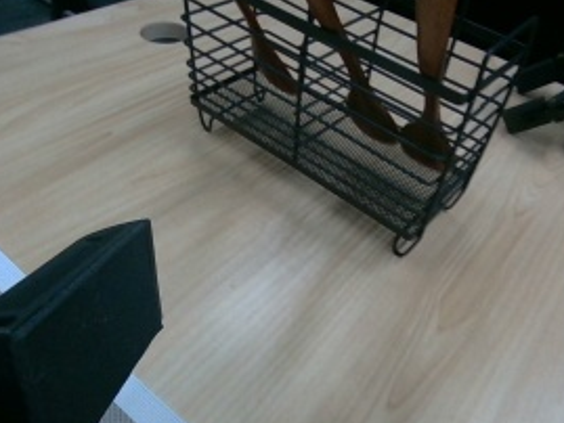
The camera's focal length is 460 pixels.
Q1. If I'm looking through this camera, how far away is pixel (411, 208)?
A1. 313 mm

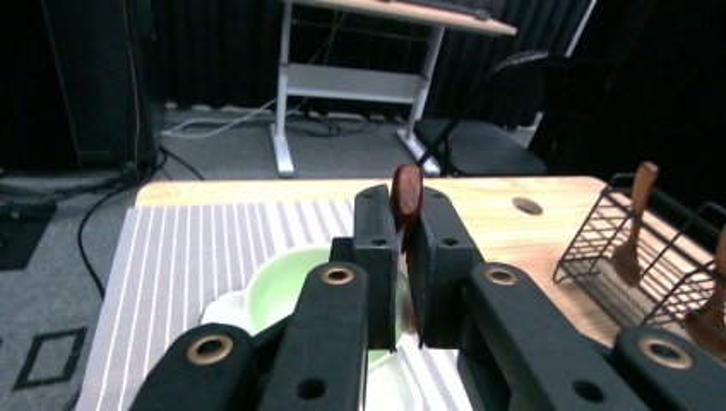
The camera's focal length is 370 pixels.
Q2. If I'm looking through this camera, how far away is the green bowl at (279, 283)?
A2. 305 mm

